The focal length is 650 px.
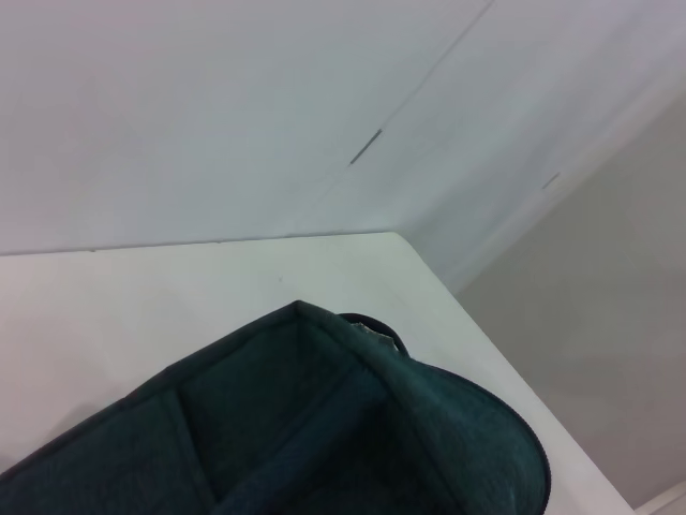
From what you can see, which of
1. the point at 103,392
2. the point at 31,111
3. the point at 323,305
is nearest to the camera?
the point at 31,111

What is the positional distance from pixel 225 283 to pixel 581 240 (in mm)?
1099

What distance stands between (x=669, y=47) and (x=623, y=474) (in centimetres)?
93.8

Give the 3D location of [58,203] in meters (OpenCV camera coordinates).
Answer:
(-0.166, -0.034, 0.394)

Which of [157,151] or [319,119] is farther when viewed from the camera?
[319,119]

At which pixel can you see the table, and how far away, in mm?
(162, 290), 482 mm

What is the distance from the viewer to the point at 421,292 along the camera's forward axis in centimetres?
81.3

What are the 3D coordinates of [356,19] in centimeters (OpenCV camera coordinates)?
(1.3, -15.3, 41.9)

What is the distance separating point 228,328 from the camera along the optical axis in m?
0.50

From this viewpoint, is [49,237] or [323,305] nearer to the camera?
[49,237]

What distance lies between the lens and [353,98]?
0.50 meters

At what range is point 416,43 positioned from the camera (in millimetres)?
489

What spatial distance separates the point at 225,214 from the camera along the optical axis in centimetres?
53.8

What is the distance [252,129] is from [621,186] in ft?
3.76

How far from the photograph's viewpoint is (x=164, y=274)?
497mm

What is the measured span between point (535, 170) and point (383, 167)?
0.49 metres

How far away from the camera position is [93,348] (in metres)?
0.40

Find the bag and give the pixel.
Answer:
[312,429]

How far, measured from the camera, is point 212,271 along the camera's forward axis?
1.773 feet
